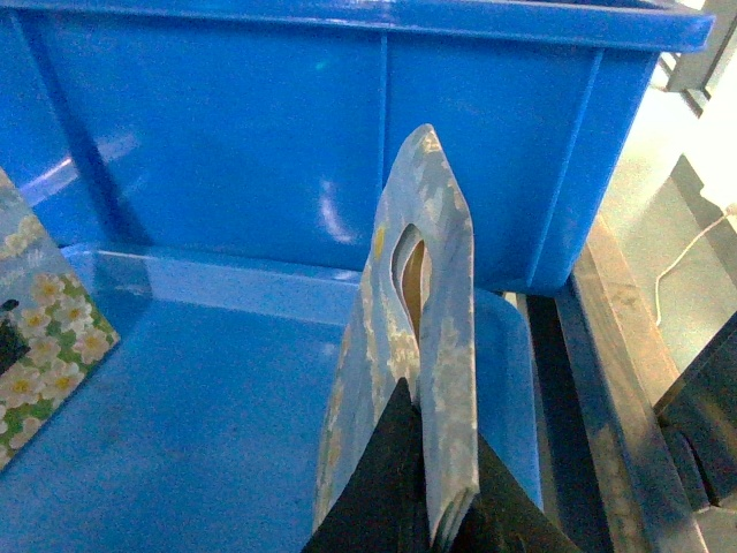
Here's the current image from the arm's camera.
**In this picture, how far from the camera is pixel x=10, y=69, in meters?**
Depth: 0.249 m.

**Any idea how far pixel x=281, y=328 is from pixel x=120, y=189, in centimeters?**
roughly 13.7 cm

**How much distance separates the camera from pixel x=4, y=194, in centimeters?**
The depth is 22.3 cm.

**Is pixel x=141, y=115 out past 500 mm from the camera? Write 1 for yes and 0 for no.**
0

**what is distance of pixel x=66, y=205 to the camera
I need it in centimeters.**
Somewhere near 30.4 cm.

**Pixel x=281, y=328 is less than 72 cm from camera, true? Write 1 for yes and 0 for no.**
1

